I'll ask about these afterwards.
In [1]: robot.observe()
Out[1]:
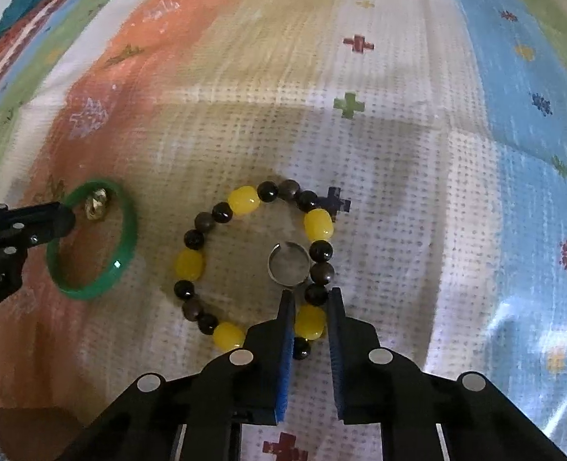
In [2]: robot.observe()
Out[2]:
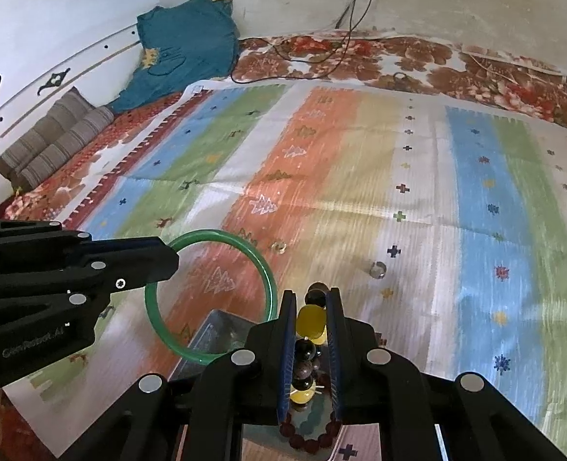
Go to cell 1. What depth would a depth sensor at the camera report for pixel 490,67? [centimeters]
15.4 cm

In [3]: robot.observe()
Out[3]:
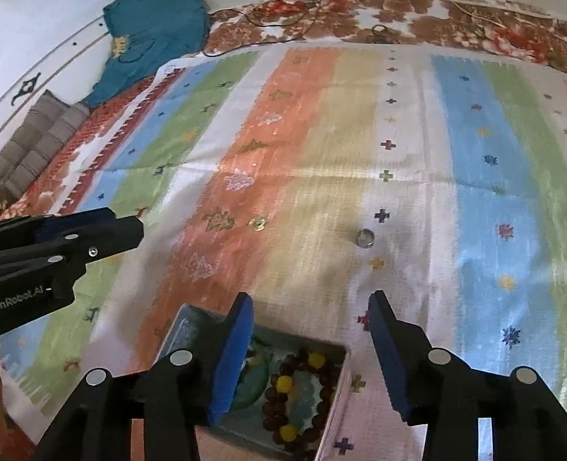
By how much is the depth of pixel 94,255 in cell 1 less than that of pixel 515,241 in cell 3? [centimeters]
10.4 cm

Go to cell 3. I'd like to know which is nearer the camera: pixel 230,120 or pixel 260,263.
pixel 260,263

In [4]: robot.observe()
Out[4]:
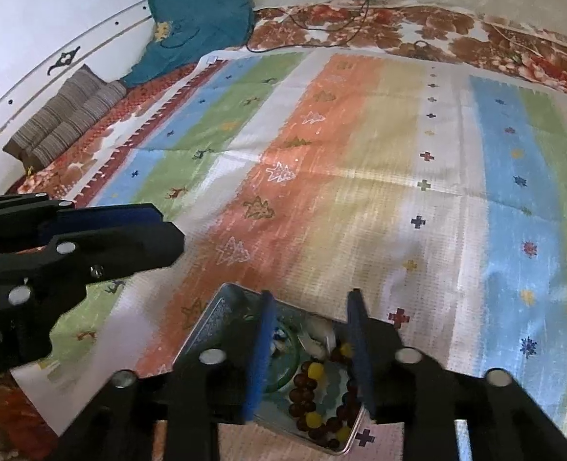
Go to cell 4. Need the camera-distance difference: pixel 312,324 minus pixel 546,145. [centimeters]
-11.4 cm

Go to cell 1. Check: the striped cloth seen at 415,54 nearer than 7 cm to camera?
no

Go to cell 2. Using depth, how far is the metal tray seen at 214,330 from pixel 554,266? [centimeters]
42.5 cm

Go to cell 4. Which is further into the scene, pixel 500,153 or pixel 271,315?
pixel 500,153

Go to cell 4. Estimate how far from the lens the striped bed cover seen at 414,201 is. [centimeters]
33.0 cm

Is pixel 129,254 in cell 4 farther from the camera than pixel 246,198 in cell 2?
no

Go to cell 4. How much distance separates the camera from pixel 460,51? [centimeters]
56.2 cm

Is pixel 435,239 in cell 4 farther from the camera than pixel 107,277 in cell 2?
yes

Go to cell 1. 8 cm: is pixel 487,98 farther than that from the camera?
yes

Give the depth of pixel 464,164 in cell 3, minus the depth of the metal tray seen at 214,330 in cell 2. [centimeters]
6.4 cm

